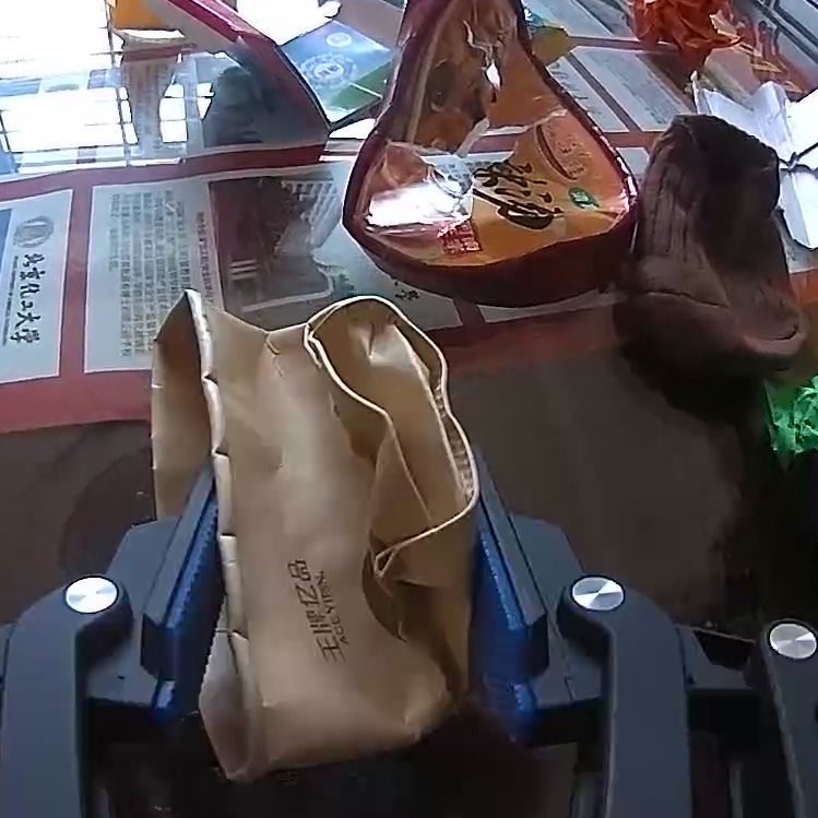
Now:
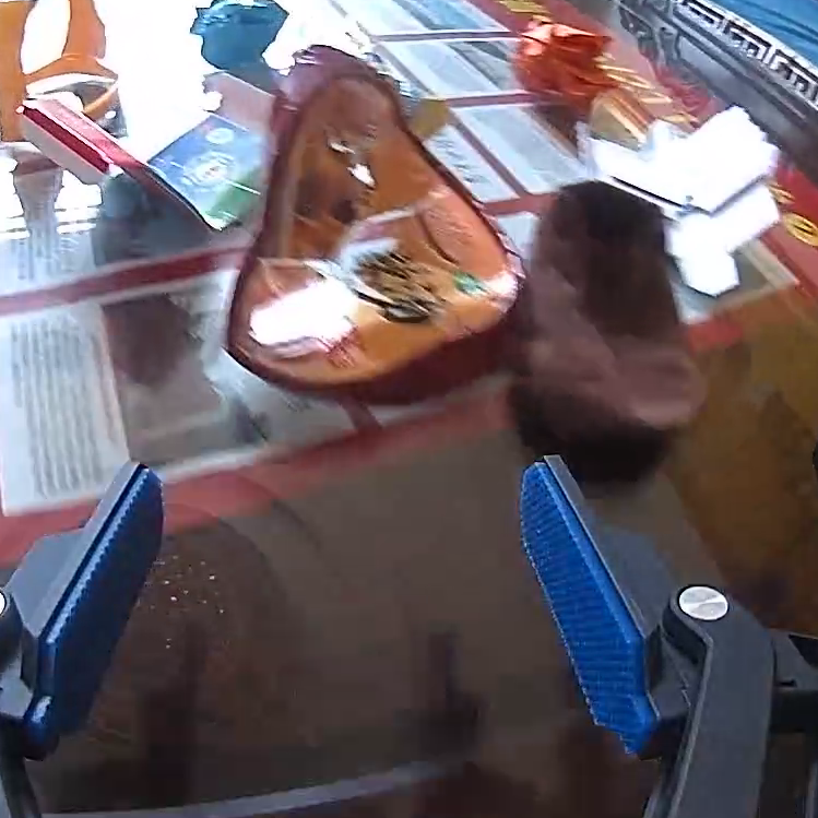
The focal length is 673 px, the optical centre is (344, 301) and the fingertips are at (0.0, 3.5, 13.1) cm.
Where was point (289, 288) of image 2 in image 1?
[406, 182]
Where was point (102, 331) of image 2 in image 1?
[207, 207]
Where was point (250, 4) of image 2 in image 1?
out of view
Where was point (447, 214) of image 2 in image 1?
[565, 133]
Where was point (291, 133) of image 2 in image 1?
[429, 22]
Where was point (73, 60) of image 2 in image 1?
out of view
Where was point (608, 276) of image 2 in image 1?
[718, 213]
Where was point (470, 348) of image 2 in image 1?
[582, 259]
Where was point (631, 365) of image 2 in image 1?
[739, 298]
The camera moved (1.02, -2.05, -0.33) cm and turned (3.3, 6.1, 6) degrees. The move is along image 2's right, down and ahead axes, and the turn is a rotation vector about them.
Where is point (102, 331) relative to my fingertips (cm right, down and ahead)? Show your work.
In image 1: (207, 207)
Lens distortion: small
With the camera's turn undone = (207, 207) rotated by (-3.3, -6.1, -6) degrees = (124, 263)
Shift in y = 263 - 331 = -68 px
Pixels from centre = 263 - 301 = -38 px
Depth = (focal length · move down - pixels from centre · move ahead) / shift = (673 · (-2.05) - (-38) · (-0.33)) / (-68) = (-1379.65 - 12.54) / (-68) = -1392.19 / (-68) = 20.5 cm
Right of the camera ≈ -7.7 cm
Down from the camera ≈ 0.9 cm
From the fingertips = (right, down, depth) - fingertips = (-7.7, 0.9, 20.5) - (0.0, 3.5, 13.1) = (-7.7, -2.6, 7.4) cm
Between the fingers? no
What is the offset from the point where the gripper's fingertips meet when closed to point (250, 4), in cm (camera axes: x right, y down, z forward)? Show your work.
In image 1: out of view, so can't triangulate
Depth ≈ 30.3 cm
Right of the camera ≈ -4.6 cm
Down from the camera ≈ -14.5 cm
From the fingertips = (right, down, depth) - fingertips = (-4.6, -14.5, 30.3) - (0.0, 3.5, 13.1) = (-4.6, -18.0, 17.2) cm
Between the fingers? no
